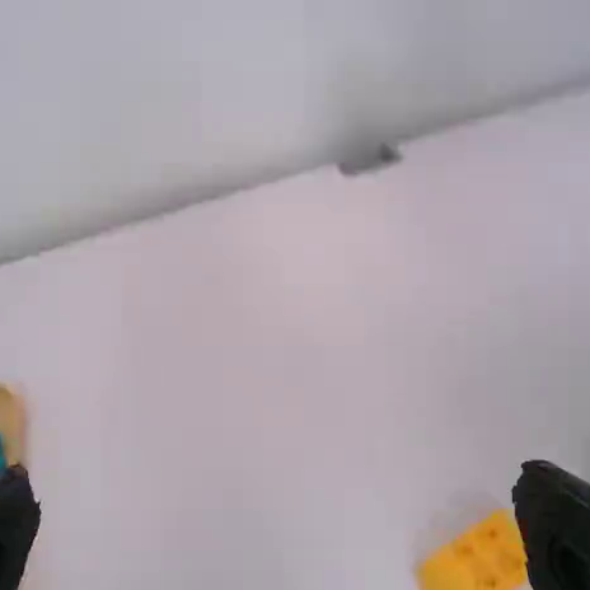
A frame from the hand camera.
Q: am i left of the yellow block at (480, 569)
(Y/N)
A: Y
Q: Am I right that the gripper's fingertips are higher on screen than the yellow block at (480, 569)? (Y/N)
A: Y
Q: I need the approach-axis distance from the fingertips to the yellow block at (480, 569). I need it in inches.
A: 4 inches
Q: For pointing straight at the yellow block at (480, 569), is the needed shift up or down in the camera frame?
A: down
